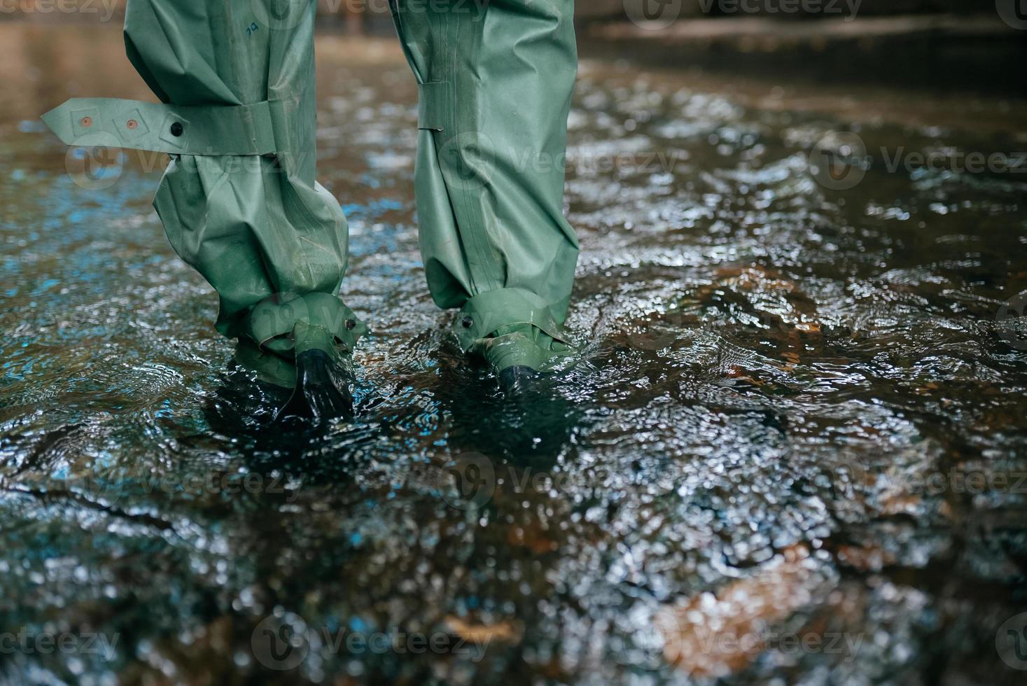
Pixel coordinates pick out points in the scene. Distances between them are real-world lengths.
Going straight from point (812, 442) to point (634, 466) covers 0.7 feet.
Going straight from point (227, 36) to the trouser cuff near (503, 316) covers 1.5 feet.
Measured from the camera, the trouser cuff near (503, 316) is 4.9 feet away.
Point (227, 36) lies at roughly 4.5 feet from the camera.
From the lens, point (812, 442) is about 4.4 feet away.
